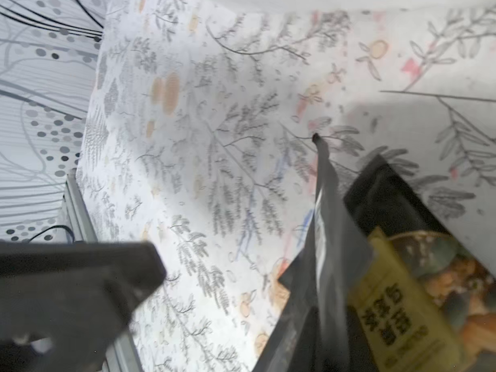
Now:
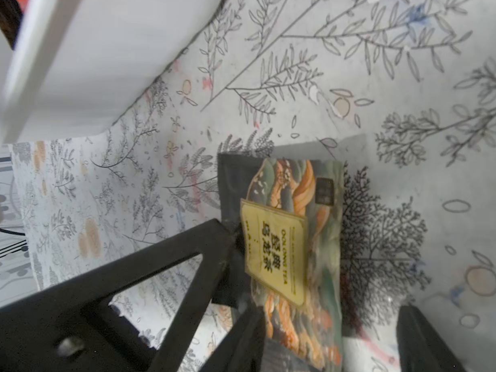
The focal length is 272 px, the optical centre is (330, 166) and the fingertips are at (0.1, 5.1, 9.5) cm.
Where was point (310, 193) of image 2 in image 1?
out of view
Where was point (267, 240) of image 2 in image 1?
[388, 303]
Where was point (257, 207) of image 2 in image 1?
[398, 263]
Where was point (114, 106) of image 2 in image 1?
[279, 7]
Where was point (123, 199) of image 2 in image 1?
[223, 91]
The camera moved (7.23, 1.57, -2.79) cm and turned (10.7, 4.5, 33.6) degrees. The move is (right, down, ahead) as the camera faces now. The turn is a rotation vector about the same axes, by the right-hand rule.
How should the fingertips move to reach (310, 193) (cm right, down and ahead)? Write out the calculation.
In image 1: out of view, so can't triangulate
Depth by eye ~ 10.5 cm
Right of the camera = (x - centre x) * depth / focal length = (310 - 330) * 10.5 / 272 = -0.8 cm
Down from the camera = (y - centre y) * depth / focal length = (193 - 166) * 10.5 / 272 = 1.0 cm
Offset = (right, down, depth) - fingertips = (-0.8, 1.0, 10.5) - (0.1, 5.1, 9.5) = (-0.9, -4.1, 1.0) cm
Would the fingertips close on that exact spot? no
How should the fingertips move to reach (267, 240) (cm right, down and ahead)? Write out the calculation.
In image 1: (388, 303)
Lens distortion: small
Without the rotation = (388, 303) rotated by (-10.7, -4.5, -33.6) degrees = (458, 310)
Shift in x = 458 - 267 = 191 px
Pixels from centre = 458 - 330 = 128 px
Depth = (focal length * move right - pixels from centre * move ahead) / shift = (272 * 7.23 - 128 * (-2.79)) / 191 = (1966.56 - (-357.12)) / 191 = 2323.68 / 191 = 12.2 cm
Right of the camera ~ -2.8 cm
Down from the camera ~ 3.1 cm
Offset = (right, down, depth) - fingertips = (-2.8, 3.1, 12.2) - (0.1, 5.1, 9.5) = (-2.9, -2.0, 2.7) cm
Would the fingertips close on that exact spot? no
